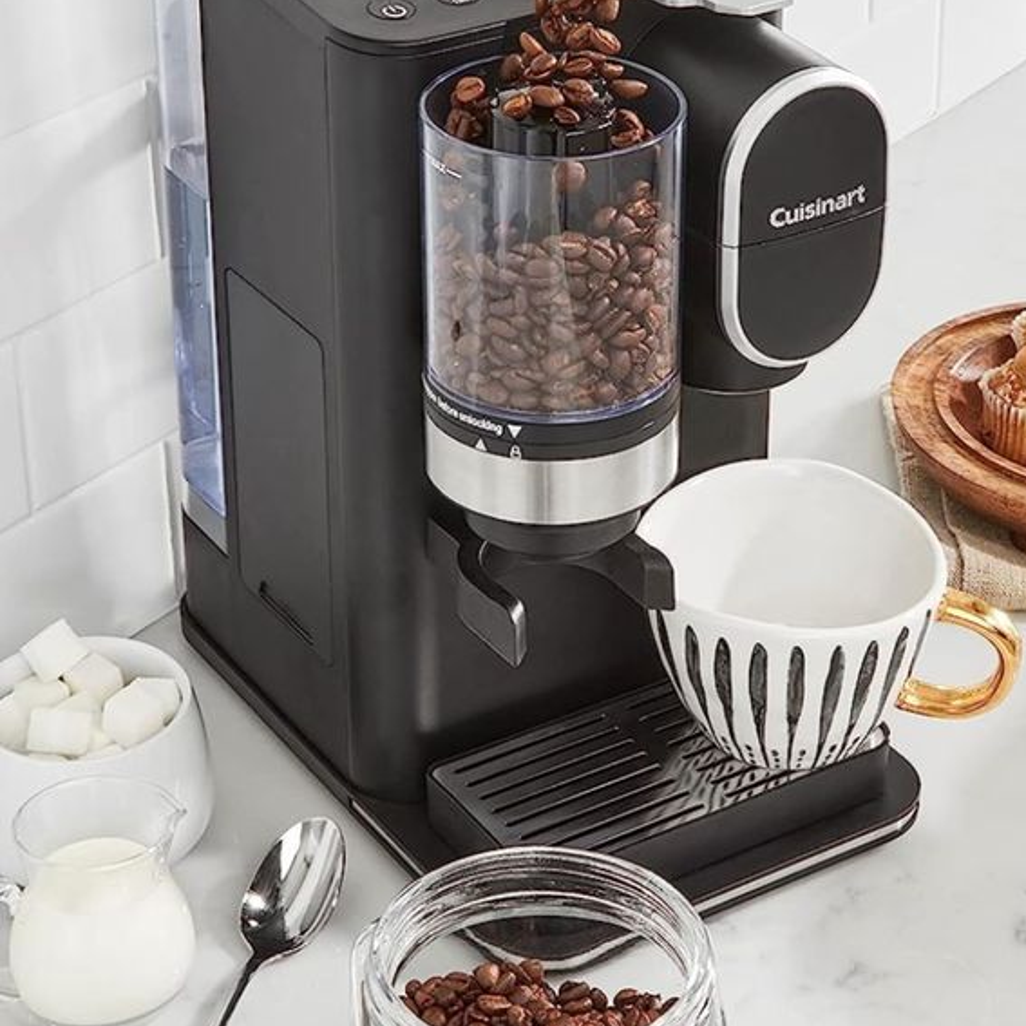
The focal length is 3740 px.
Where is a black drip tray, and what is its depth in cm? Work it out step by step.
Location: (668, 797)
Edge pixels: (429, 779), (914, 815)
Size in pixels = sqrt((914 - 429)^2 + (815 - 779)^2) = 486 px
Physical size: about 14.6 cm
Depth = focal length * physical size / size in pixels = 3740 * 14.6 / 486 = 112.4 cm
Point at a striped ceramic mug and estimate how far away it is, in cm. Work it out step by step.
Location: (806, 612)
Edge pixels: (639, 525), (994, 703)
Size in pixels = sqrt((994 - 639)^2 + (703 - 525)^2) = 397 px
Physical size: about 12.1 cm
Depth = focal length * physical size / size in pixels = 3740 * 12.1 / 397 = 114.0 cm
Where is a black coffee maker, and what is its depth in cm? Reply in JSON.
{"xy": [455, 494], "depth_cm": 105.8}
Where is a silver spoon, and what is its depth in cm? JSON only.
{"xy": [268, 936], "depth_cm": 109.7}
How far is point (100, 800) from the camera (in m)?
1.097
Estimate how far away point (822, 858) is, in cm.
113.2
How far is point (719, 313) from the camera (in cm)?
106.4
